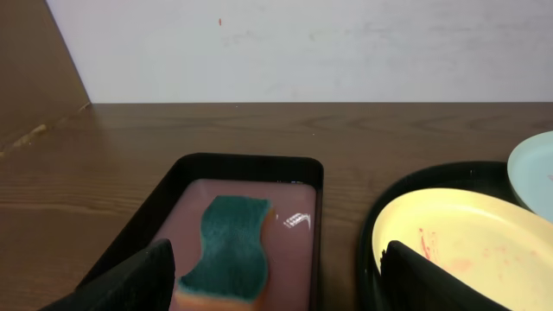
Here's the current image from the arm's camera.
> A person stands in front of the camera, facing it. Which of their hands, right or left, is nearer to the plate at x=482, y=238?
Left.
> Judged from the camera's view, is the sentence 'the sponge at x=223, y=283 is not on the gripper's right' true or false?
True.
